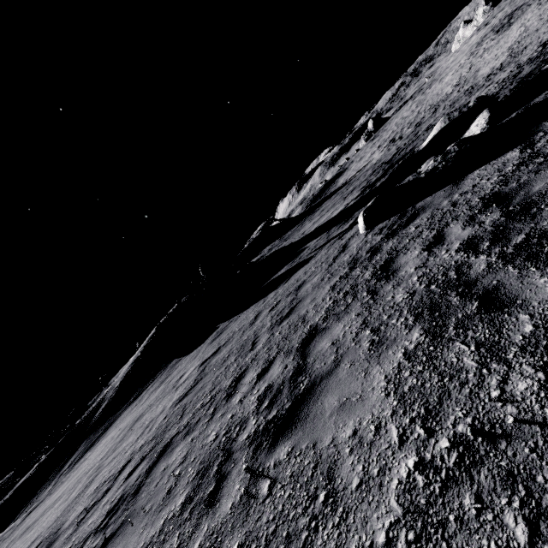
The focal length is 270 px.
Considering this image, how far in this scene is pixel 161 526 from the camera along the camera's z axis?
3908 mm

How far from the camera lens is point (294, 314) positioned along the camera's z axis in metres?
7.42

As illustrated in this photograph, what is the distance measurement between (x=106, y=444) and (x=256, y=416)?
10.8m

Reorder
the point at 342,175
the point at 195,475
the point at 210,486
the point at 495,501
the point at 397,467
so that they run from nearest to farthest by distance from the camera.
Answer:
1. the point at 495,501
2. the point at 397,467
3. the point at 210,486
4. the point at 195,475
5. the point at 342,175

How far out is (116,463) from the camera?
8055 millimetres

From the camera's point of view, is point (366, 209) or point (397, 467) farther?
point (366, 209)

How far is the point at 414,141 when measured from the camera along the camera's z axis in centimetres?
2442

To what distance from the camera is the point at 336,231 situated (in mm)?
13398

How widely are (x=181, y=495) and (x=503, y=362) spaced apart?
4.63 meters

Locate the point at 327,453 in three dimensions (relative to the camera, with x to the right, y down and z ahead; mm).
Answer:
(559, 1875, 2863)

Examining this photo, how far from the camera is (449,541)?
1674 mm

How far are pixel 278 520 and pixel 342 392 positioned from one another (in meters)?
1.45

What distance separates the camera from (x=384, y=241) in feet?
23.5

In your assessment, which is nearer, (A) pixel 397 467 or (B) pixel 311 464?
(A) pixel 397 467

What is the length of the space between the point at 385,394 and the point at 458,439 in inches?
34.7

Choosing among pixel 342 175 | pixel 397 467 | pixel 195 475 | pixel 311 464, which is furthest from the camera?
pixel 342 175

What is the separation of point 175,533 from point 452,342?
420 cm

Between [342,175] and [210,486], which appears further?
[342,175]

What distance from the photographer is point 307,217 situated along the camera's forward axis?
40.5 m

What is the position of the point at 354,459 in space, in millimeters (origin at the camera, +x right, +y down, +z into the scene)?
(762, 1746, 2580)

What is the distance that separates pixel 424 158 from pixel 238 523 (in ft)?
46.1

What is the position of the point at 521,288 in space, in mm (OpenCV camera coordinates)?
(2569, 147, 2850)

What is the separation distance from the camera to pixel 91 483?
27.3 feet
